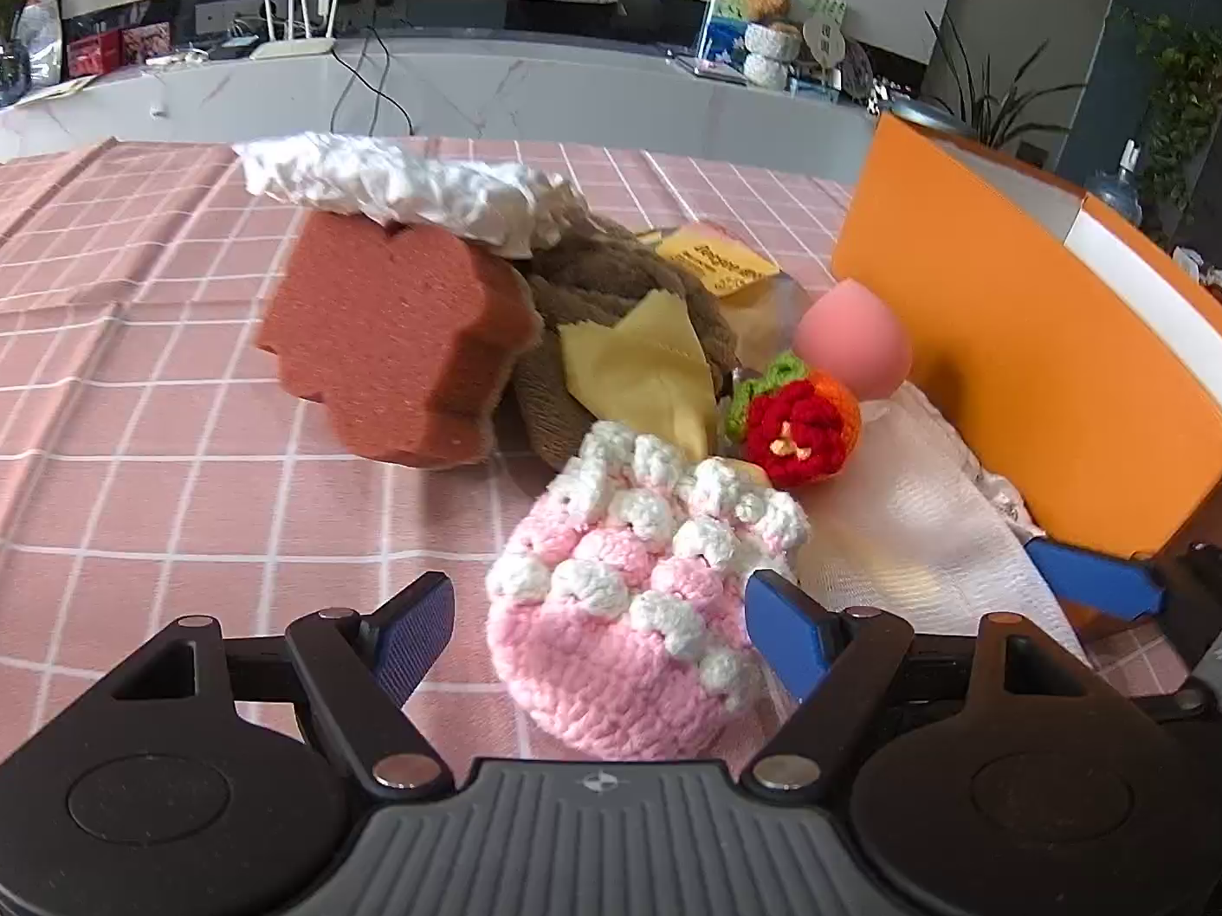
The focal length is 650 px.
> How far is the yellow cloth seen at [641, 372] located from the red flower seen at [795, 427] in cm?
5.4
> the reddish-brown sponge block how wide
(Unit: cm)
7.3
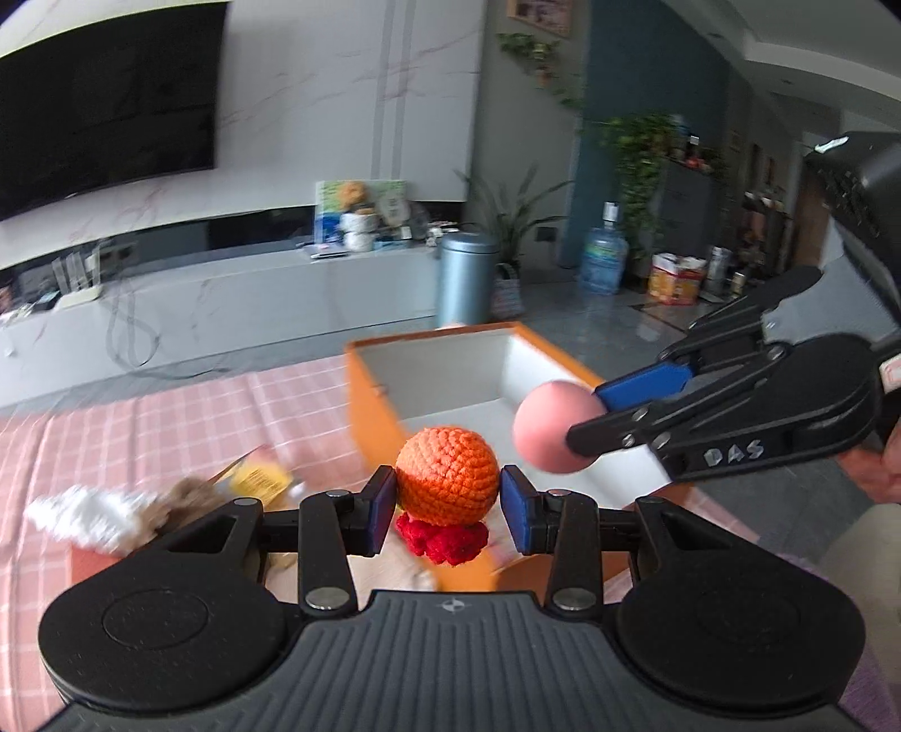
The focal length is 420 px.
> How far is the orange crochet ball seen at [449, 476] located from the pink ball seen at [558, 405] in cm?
9.0
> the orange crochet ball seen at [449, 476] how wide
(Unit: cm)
3.3
